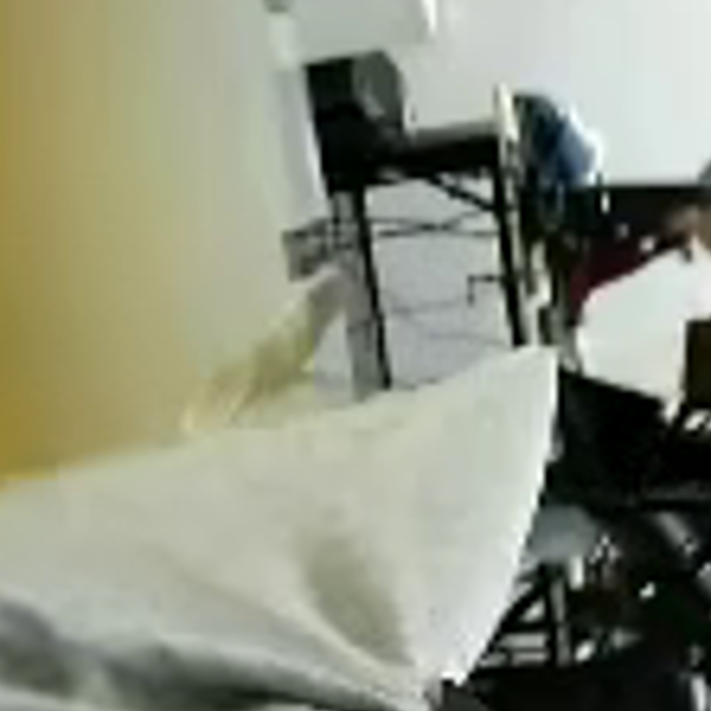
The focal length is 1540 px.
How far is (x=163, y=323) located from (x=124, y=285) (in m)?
0.053

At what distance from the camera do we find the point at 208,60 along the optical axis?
101.9cm

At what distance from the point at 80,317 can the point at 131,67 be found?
19.0cm

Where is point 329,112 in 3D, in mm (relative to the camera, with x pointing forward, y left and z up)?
(2879, 46, 444)

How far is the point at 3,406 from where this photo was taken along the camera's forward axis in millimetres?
654

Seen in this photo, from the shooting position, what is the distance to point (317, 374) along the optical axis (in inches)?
46.41

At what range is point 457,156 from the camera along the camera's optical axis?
10.207 ft

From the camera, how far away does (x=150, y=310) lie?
846mm

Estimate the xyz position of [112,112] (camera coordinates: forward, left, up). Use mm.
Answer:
(836, 128, 128)

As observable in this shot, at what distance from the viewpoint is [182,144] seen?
0.945m

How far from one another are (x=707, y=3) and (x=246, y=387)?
3.680 m

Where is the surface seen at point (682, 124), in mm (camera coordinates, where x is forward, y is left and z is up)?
(4439, -933, 657)

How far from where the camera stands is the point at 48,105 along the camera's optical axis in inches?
29.78

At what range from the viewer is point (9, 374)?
66.5 cm

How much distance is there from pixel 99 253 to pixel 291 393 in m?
0.337

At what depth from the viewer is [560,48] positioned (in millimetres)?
4459
